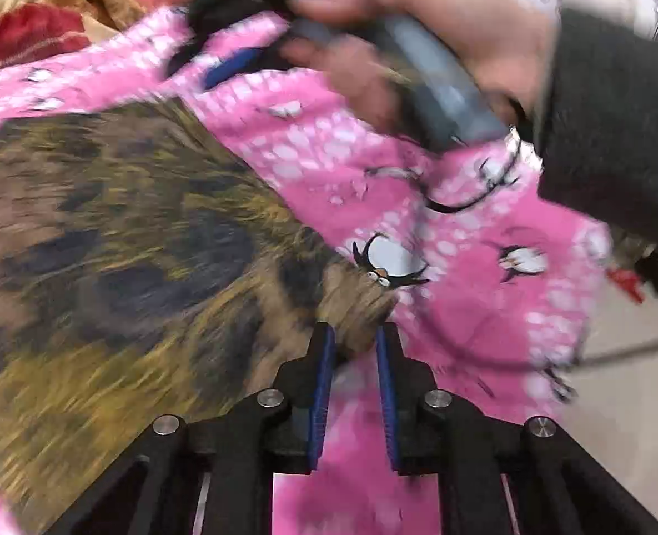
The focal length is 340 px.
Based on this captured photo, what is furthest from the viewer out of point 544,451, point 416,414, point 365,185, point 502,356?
point 365,185

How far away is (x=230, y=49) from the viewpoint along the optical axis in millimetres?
345

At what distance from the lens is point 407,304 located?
0.198 meters

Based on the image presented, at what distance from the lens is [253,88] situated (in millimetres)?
325

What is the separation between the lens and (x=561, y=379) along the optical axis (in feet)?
0.609

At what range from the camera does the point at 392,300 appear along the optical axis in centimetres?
19.3

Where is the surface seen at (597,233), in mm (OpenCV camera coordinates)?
(297, -33, 293)

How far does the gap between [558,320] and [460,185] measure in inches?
5.91

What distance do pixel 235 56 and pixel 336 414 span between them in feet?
0.806

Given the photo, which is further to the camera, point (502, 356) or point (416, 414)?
point (502, 356)

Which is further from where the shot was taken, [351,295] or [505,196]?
[505,196]

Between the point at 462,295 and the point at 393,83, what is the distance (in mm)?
146

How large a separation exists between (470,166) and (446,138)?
0.206 metres

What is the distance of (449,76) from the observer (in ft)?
0.407

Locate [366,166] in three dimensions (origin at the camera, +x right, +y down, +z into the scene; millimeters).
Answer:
(33, -89, 293)

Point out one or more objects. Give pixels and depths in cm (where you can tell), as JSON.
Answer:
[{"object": "pink penguin sheet", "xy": [469, 316], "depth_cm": 20.4}, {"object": "red-gold blanket", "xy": [25, 17]}, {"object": "cloth", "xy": [97, 249]}]

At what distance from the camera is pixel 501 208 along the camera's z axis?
0.285 metres

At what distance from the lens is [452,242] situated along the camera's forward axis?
0.859 ft
